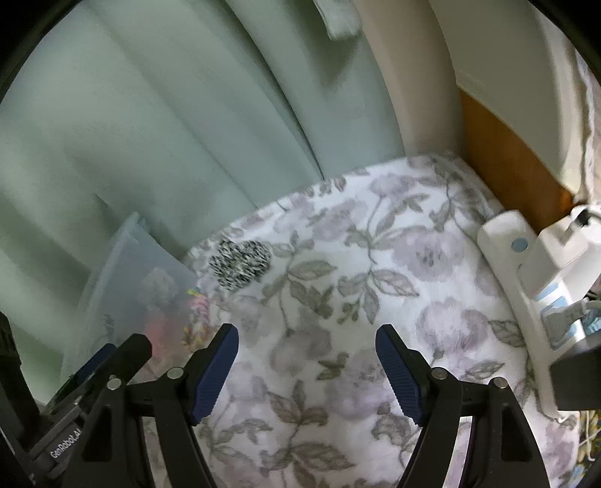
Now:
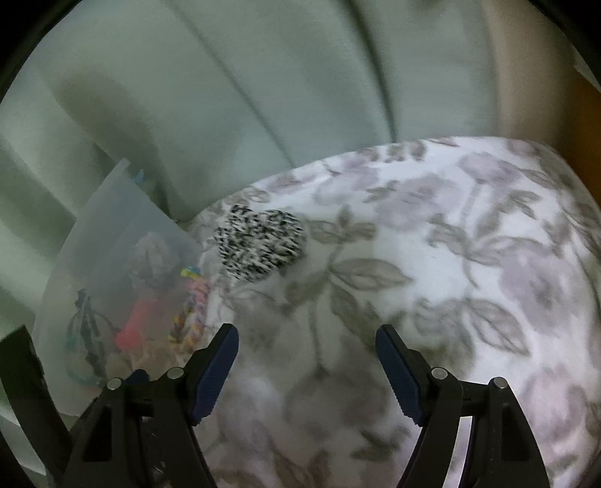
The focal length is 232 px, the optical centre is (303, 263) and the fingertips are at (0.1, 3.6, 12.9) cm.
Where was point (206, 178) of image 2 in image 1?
[194, 223]
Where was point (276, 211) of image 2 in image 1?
[249, 241]
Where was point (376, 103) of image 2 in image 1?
[305, 155]
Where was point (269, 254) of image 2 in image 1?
[248, 267]
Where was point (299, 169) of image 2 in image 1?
[261, 210]
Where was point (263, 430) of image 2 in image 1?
[259, 381]
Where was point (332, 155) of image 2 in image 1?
[282, 196]
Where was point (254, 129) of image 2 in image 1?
[225, 183]
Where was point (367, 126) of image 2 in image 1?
[302, 172]
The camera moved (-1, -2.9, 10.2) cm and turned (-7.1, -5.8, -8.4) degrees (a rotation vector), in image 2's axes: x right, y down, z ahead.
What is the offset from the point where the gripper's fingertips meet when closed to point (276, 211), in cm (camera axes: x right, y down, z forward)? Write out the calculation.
In image 1: (249, 241)
Lens distortion: small
With the camera's turn undone = (249, 241) rotated by (7.1, 5.8, 8.4) degrees = (278, 206)
Shift in y = 206 − 211 = -5 px, too small to triangulate
Depth by eye ≈ 22.0 cm
Right of the camera = (x − centre x) × depth / focal length = (276 − 303) × 22.0 / 232 = -2.6 cm
Down from the camera = (y − centre y) × depth / focal length = (211 − 263) × 22.0 / 232 = -4.9 cm
Offset = (right, down, depth) − fingertips = (-2.6, -4.9, 22.0) − (0.1, 3.6, 12.9) = (-2.7, -8.5, 9.1) cm
Would closing now pinch that exact spot? no
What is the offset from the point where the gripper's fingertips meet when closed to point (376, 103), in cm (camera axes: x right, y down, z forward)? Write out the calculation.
In image 1: (305, 155)
Lens distortion: too large to triangulate
Depth by eye ≈ 16.0 cm
Right of the camera ≈ 6.4 cm
Down from the camera ≈ -14.0 cm
Offset = (right, down, depth) − fingertips = (6.4, -14.0, 16.0) − (0.1, 3.6, 12.9) = (6.3, -17.6, 3.1) cm
Would closing now pinch that exact spot? no
